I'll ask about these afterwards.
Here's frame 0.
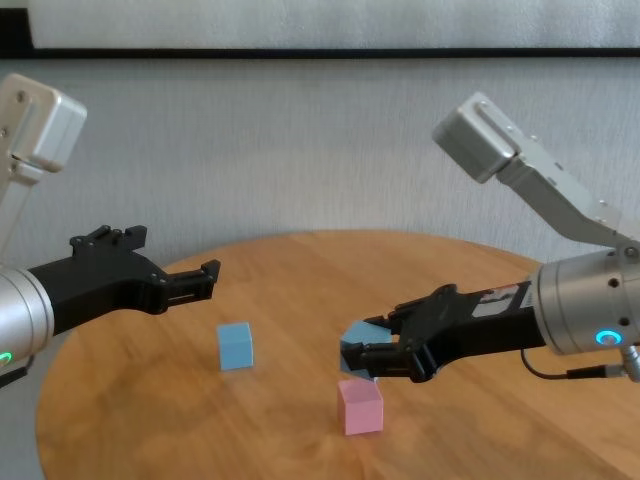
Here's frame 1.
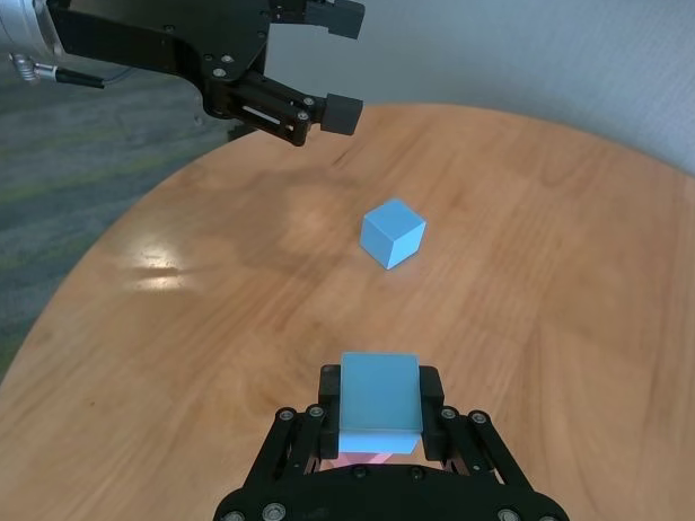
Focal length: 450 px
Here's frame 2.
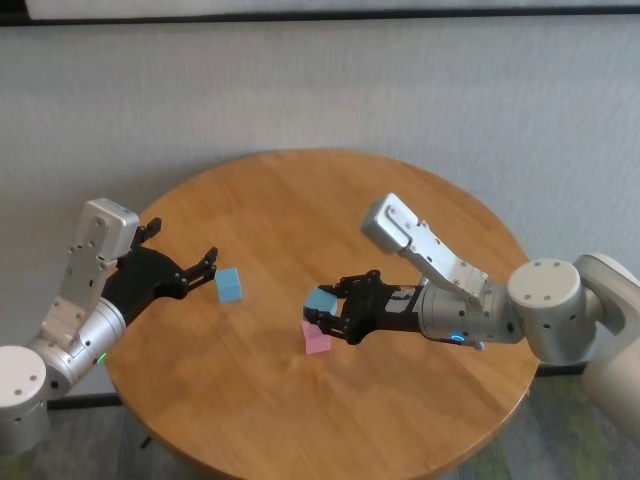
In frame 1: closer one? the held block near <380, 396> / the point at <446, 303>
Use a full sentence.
From the camera's viewpoint, the closer of the held block near <380, 396> and the point at <446, 303> is the held block near <380, 396>.
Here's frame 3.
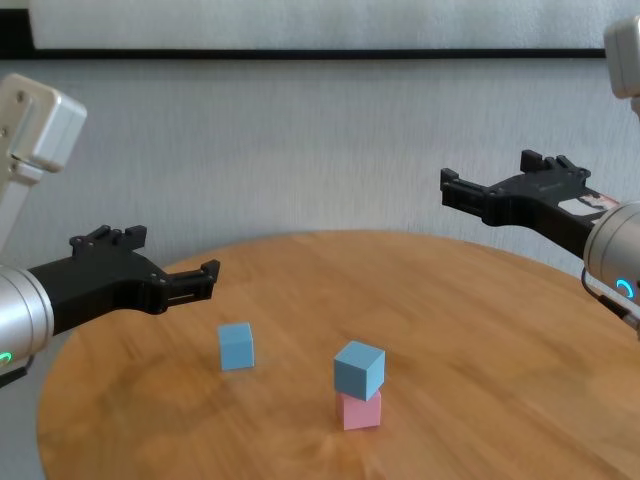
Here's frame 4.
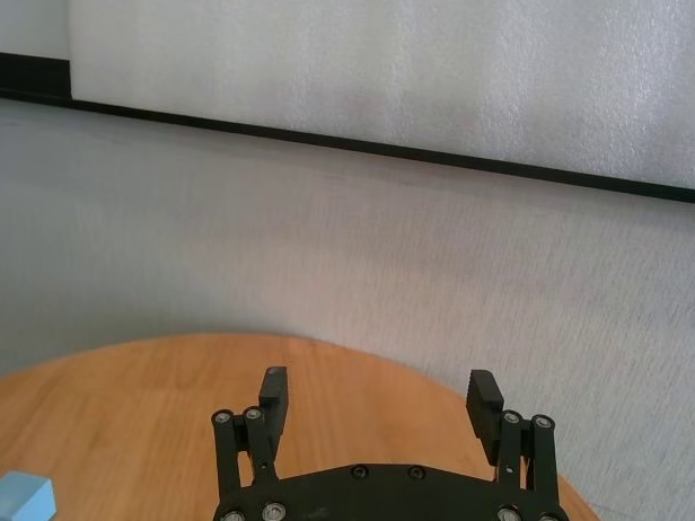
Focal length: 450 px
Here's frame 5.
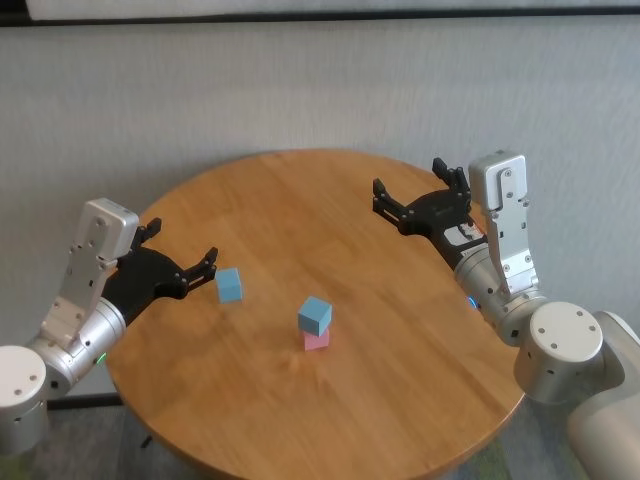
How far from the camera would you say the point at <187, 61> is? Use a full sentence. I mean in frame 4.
The z-distance from the camera to the point at <187, 61> is 18.5 inches.
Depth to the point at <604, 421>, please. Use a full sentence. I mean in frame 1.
The point at <604, 421> has a depth from the camera of 10.0 inches.
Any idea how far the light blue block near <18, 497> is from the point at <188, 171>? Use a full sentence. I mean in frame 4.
Going straight from the light blue block near <18, 497> to the point at <188, 171> covers 14.8 inches.
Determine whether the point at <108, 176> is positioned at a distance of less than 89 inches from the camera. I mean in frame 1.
yes
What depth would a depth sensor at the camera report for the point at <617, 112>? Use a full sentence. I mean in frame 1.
Seen from the camera, the point at <617, 112> lies at a depth of 18.3 inches.
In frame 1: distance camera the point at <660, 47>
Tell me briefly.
The point at <660, 47> sits 16.2 inches from the camera.
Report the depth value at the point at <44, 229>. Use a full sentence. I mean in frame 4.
Relative to the camera, the point at <44, 229> sits at a depth of 26.1 inches.
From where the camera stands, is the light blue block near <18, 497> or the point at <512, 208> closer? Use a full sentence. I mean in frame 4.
Comparing how far the light blue block near <18, 497> and the point at <512, 208> are from the camera, the nearer is the light blue block near <18, 497>.
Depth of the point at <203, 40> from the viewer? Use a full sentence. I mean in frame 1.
The range from the camera to the point at <203, 40> is 8.2 inches.
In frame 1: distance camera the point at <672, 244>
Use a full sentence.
The point at <672, 244> lies at roughly 13.9 inches from the camera.
